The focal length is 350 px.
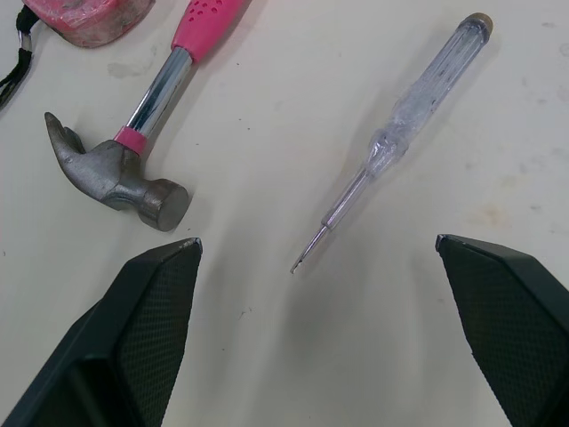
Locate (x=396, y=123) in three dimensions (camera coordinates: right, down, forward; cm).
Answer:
(4.0, -3.4, 13.0)

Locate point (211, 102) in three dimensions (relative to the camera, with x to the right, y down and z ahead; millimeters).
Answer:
(-33, -48, 150)

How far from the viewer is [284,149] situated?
0.139 metres

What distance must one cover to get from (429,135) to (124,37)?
0.152 m

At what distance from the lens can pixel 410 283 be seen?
119mm

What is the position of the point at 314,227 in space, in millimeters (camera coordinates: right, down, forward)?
(10, 5, 132)

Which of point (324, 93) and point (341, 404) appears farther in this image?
point (324, 93)

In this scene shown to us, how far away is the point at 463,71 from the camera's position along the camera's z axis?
138mm

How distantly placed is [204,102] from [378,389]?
128 mm

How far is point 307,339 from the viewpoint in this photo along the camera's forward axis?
0.119m

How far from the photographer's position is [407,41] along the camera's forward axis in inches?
5.69

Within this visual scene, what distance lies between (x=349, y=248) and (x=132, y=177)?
87 millimetres

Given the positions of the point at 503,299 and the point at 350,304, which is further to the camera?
the point at 350,304

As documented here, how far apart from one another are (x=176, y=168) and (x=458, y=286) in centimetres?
11.1

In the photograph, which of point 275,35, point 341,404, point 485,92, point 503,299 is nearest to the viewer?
point 503,299

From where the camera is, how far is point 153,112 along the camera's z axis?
0.489ft

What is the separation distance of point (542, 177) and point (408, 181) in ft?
0.154

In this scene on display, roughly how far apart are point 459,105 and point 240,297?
110 mm

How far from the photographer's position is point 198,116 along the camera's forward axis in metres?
0.148

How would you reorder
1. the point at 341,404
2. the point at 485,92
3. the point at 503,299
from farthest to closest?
1. the point at 485,92
2. the point at 341,404
3. the point at 503,299

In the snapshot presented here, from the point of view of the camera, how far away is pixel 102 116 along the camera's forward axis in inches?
6.14

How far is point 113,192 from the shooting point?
133 mm

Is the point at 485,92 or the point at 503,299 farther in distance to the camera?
the point at 485,92
